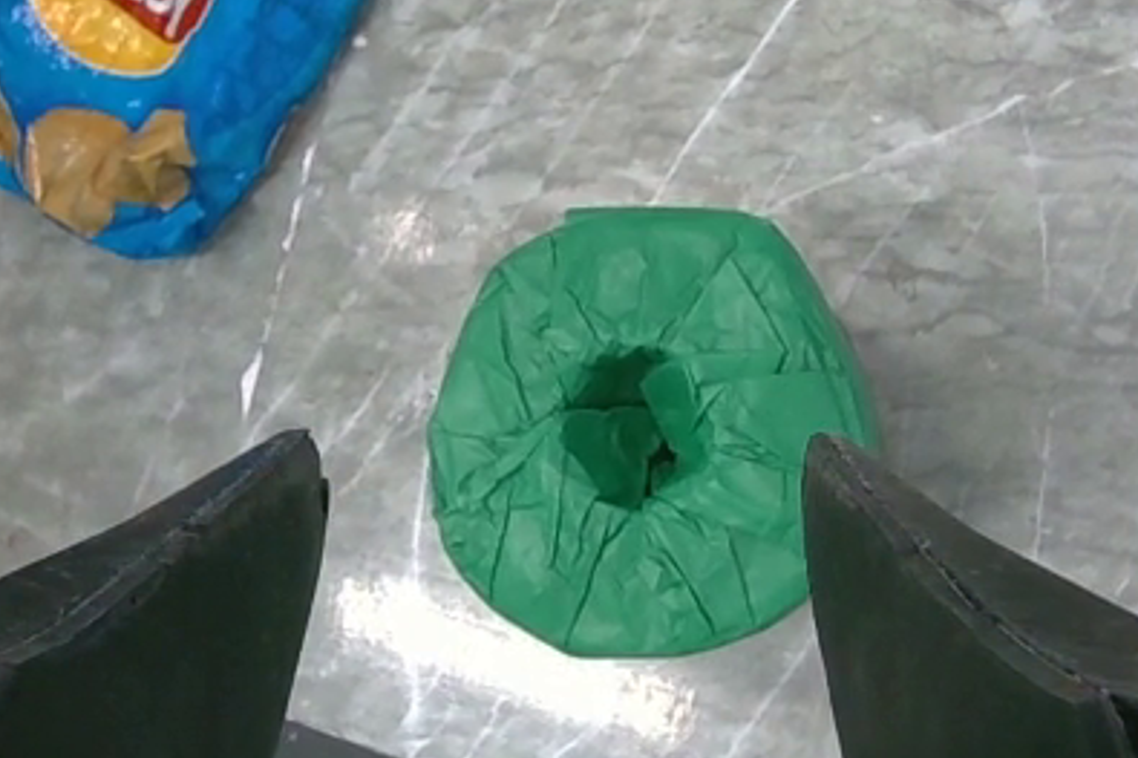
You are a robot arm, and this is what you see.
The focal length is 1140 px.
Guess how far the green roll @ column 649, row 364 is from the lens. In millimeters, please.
281 millimeters
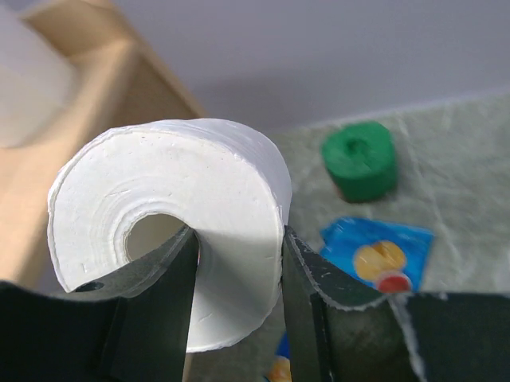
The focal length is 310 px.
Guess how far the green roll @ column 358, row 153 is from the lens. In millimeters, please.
502 millimeters
